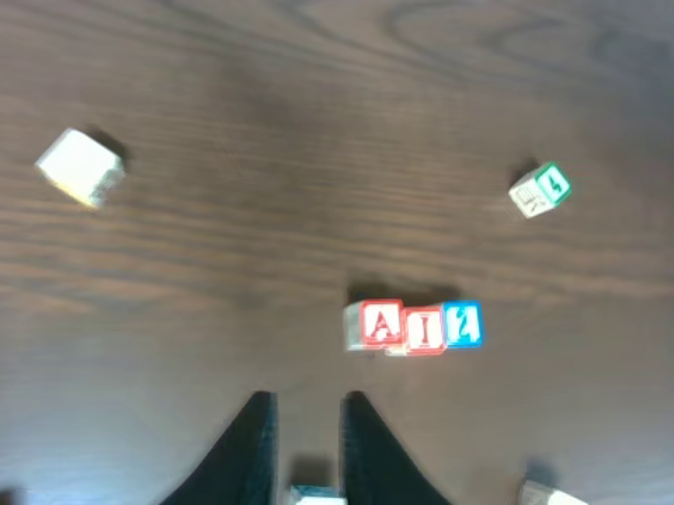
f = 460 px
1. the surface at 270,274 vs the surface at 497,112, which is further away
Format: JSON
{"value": "surface at 497,112"}
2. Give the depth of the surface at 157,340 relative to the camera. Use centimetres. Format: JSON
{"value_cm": 28.0}
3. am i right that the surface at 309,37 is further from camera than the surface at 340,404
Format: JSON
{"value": true}
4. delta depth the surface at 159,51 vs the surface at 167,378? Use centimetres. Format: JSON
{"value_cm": 4.5}
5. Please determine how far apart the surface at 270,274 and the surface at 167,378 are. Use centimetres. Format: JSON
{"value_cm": 9.4}
